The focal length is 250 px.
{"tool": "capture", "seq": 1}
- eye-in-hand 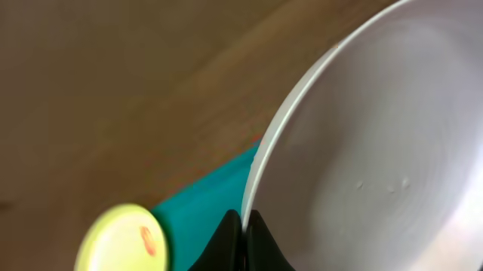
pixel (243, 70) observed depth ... 49.4 centimetres.
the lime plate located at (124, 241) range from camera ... 43.2 centimetres.
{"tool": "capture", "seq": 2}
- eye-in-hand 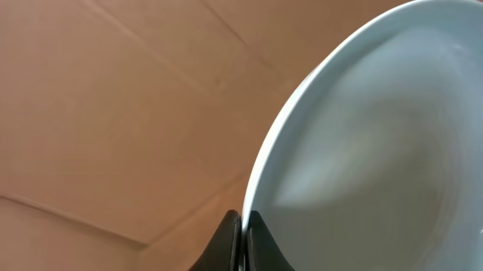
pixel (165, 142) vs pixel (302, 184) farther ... Pixel (165, 142).
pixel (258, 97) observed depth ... 56.5 centimetres.
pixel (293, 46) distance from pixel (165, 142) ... 38.6 centimetres.
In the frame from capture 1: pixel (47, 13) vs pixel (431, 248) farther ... Pixel (47, 13).
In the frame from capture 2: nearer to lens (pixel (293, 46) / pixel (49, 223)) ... Pixel (293, 46).
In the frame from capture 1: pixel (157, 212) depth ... 44.6 centimetres.
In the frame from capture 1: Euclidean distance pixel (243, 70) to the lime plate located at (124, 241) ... 38.8 centimetres.
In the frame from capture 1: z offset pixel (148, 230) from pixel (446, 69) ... 31.4 centimetres.
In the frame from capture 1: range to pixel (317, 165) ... 10.4 centimetres.
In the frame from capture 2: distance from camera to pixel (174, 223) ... 86.1 centimetres.
